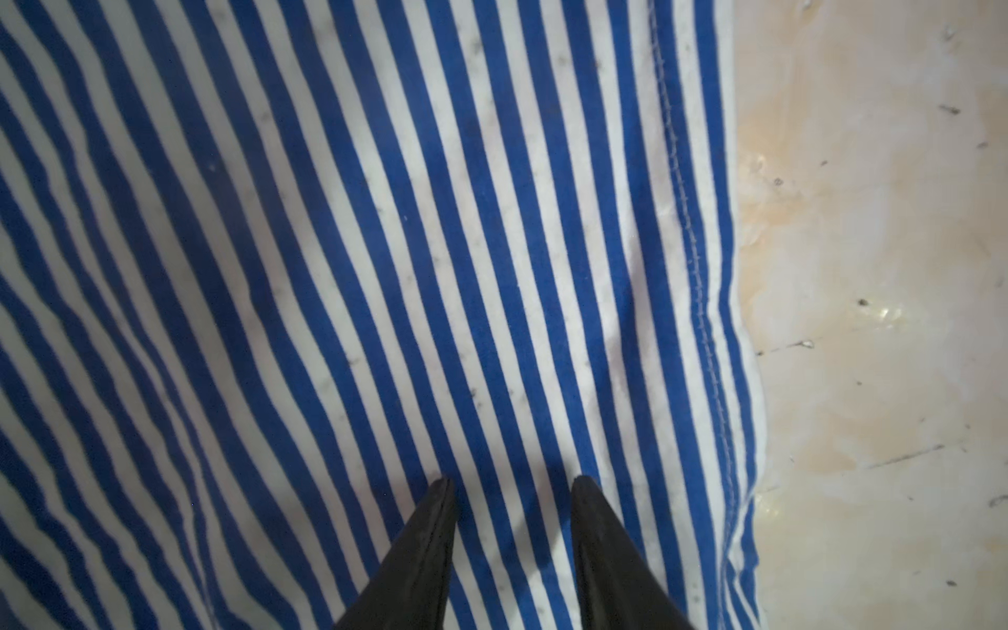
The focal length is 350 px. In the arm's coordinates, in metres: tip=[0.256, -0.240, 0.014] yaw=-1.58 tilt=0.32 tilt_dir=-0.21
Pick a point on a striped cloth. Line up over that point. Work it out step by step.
Striped cloth: pixel (369, 232)
Spot straight below the gripper: (505, 493)
Offset right in the image ≈ -0.033 m
Offset up in the image ≈ 0.068 m
Image right, in the arm's axes = (cos(yaw), sin(yaw)) = (cos(-1.58), sin(-1.58)) = (-0.009, -1.000)
Image up, in the arm's axes = (-sin(yaw), cos(yaw)) = (1.000, -0.009)
Move = offset right × image right + offset up × image up = -0.033 × (-0.009, -1.000) + 0.068 × (1.000, -0.009) = (0.068, 0.032) m
Target = tip + move = (0.256, -0.240) + (0.068, 0.032) = (0.324, -0.208) m
Length of the move = √(0.068² + 0.032²) = 0.075 m
Lined up before the move (within 0.02 m)? 0.075 ≥ 0.02, so no
